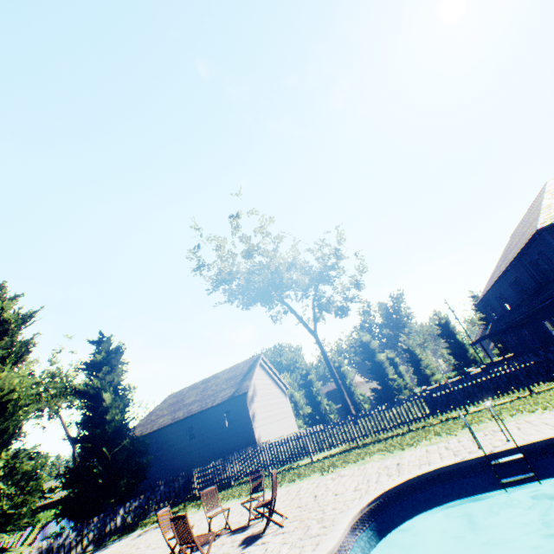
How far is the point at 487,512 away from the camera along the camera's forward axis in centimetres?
622

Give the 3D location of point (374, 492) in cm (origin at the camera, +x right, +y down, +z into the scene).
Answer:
(232, 513, 661)

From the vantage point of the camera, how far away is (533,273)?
1886 cm

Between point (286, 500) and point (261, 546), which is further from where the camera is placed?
point (286, 500)

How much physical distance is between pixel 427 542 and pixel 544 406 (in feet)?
20.5

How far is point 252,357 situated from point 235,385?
4.75m

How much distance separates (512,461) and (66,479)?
73.3 feet

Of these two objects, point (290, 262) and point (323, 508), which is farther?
point (290, 262)

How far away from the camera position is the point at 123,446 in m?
18.3

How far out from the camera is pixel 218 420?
29.0 meters

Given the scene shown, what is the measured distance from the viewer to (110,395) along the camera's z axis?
19297mm

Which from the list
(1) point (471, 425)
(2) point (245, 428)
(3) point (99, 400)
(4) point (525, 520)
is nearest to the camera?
(4) point (525, 520)

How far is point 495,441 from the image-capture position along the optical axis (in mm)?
7172

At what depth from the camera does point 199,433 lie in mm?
29500

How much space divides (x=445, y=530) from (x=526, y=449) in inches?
102

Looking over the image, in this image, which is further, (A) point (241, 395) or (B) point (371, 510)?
(A) point (241, 395)

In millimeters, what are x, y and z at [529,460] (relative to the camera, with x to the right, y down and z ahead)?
(5629, 4084, 6180)

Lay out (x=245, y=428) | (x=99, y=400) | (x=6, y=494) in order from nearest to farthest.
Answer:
1. (x=6, y=494)
2. (x=99, y=400)
3. (x=245, y=428)

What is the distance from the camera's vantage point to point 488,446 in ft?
23.1

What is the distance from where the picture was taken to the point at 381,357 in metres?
41.6

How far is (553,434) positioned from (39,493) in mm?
19602

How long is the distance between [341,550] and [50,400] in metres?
39.1

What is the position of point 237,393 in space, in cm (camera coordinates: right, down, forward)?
(-411, 1214, 2888)
